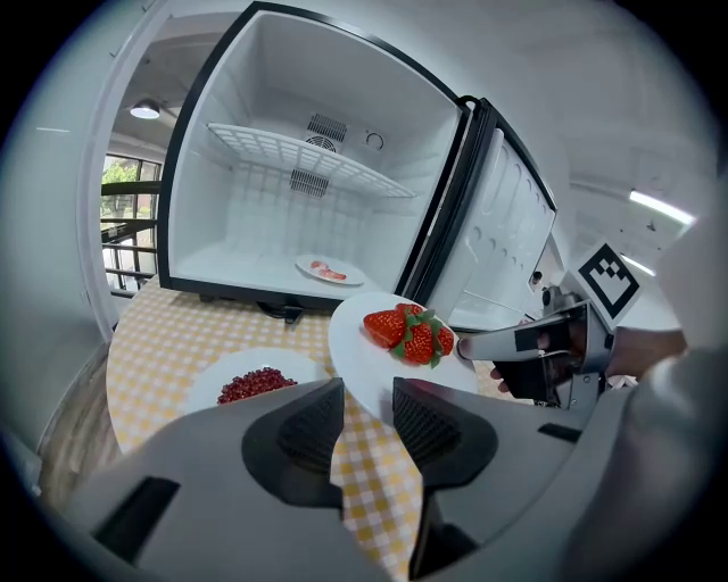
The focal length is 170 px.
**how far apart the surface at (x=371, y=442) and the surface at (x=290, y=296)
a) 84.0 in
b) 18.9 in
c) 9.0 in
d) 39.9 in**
c

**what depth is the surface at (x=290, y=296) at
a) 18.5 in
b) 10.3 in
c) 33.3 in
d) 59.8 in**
b

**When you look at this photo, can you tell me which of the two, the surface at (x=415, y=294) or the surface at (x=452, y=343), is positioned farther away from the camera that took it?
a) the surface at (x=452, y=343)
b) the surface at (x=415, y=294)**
b

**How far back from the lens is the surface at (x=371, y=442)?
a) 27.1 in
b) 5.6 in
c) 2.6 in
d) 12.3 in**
b

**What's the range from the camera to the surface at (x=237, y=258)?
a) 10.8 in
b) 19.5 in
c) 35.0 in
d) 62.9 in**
a

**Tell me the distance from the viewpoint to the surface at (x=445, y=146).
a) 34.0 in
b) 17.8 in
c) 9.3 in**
c

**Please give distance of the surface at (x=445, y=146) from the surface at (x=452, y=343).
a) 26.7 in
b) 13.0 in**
b

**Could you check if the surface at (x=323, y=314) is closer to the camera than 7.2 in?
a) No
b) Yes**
a

